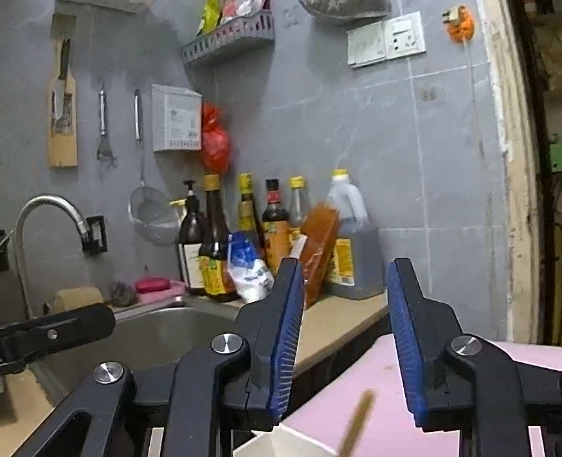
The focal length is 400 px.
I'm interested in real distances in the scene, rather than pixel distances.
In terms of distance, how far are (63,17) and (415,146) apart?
2.749ft

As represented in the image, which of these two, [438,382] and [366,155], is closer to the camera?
[438,382]

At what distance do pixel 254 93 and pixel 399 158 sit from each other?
1.425ft

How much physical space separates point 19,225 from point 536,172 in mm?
961

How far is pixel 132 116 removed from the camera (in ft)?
2.92

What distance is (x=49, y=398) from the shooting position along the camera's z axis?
420mm

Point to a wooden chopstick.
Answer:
[347, 448]

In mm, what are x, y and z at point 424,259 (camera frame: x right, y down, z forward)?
(279, 66, 746)

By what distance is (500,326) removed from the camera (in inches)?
26.18

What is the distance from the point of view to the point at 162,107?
2.916 feet

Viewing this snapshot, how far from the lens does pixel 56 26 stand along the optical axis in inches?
28.08

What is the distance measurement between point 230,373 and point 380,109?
75.1cm

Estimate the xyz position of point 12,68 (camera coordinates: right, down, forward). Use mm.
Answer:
(-594, -304, 655)

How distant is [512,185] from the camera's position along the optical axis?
0.62 metres

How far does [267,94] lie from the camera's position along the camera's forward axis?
0.94 meters

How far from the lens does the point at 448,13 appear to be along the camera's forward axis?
0.61 m

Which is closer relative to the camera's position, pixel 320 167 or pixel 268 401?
pixel 268 401
